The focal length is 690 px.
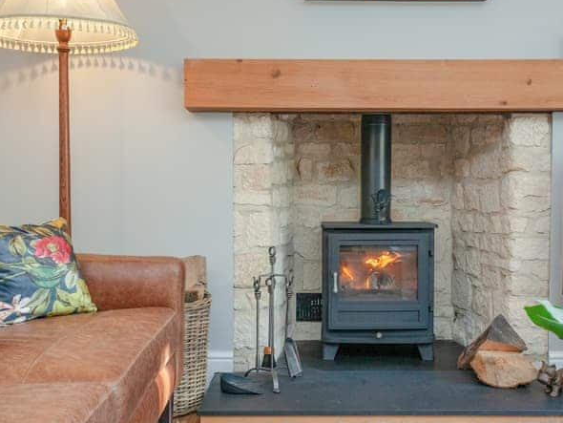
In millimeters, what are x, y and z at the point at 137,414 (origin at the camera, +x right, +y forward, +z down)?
(-391, 1855, 553)

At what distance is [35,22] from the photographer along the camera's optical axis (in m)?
2.80

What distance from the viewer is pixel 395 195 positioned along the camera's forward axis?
11.8 feet

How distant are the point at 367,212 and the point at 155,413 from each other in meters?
1.53

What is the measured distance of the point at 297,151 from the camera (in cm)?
359

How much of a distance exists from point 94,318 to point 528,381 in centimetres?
173

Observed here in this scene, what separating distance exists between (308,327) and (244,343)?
0.64 meters

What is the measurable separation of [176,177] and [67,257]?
0.87 metres

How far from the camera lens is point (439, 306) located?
11.9 feet

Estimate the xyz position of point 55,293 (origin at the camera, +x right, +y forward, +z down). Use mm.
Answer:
(-723, 2186, 263)

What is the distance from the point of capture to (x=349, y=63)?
2882 mm

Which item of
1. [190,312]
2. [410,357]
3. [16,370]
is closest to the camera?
[16,370]

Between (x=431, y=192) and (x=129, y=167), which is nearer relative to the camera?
(x=129, y=167)

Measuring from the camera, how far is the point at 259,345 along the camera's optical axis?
304 cm

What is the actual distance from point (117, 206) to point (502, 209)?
1.72 m

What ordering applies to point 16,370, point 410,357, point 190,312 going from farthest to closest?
point 410,357 → point 190,312 → point 16,370

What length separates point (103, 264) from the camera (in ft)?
7.79

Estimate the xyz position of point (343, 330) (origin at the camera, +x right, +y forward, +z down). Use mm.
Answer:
(280, 3115, 542)

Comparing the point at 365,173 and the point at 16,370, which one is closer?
the point at 16,370

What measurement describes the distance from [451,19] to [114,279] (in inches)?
70.8

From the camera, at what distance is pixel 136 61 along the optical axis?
119 inches

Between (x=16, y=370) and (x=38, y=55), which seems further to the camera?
(x=38, y=55)

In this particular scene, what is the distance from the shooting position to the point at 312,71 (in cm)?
288
